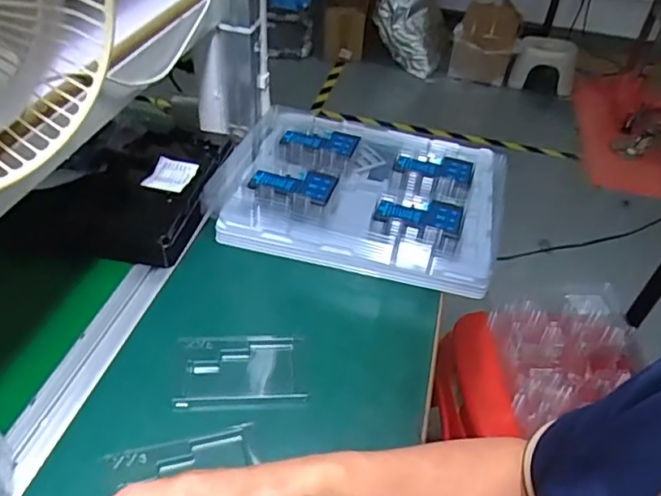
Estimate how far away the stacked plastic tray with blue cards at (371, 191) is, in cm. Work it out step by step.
Endpoints: (214, 172), (499, 232)
Actual span ≈ 38.1 cm
Span in pixels = √((499 - 214)² + (232 - 172)²) = 291 px
Focal length ≈ 560 px
Distance = focal length × actual span / span in pixels = 560 × 38.1 / 291 = 73.3 cm
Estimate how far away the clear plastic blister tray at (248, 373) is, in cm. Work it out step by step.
Endpoints: (171, 399), (308, 394)
Actual span ≈ 13.0 cm
Span in pixels = √((308 - 171)² + (399 - 394)²) = 137 px
Distance = focal length × actual span / span in pixels = 560 × 13.0 / 137 = 53.1 cm
